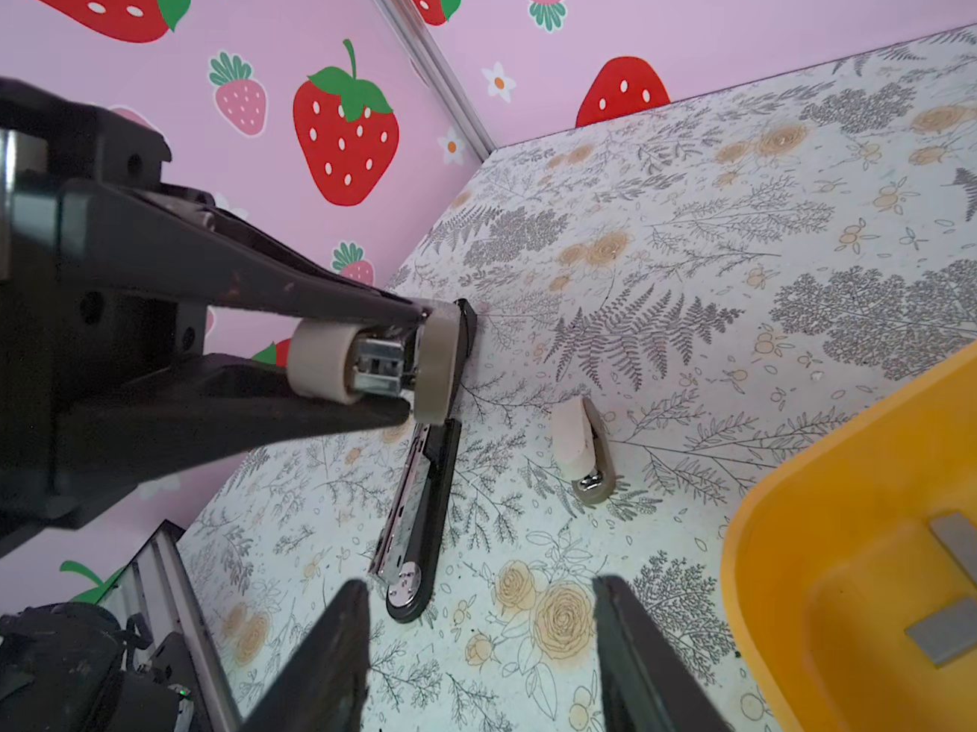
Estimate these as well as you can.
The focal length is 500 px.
tool tip to the opened stapler at (425, 506) (cm):
32.0
